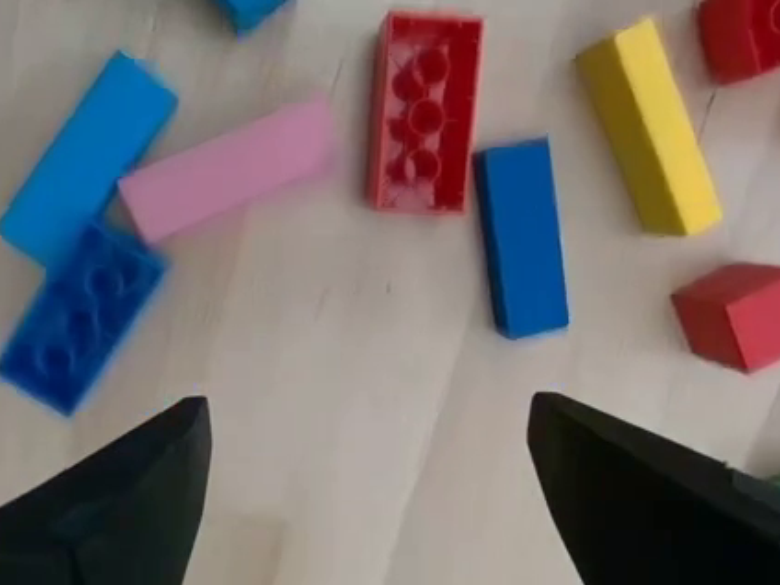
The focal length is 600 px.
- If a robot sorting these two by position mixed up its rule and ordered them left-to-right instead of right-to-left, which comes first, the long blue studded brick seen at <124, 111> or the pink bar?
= the long blue studded brick
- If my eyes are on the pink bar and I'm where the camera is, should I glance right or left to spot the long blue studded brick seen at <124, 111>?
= left
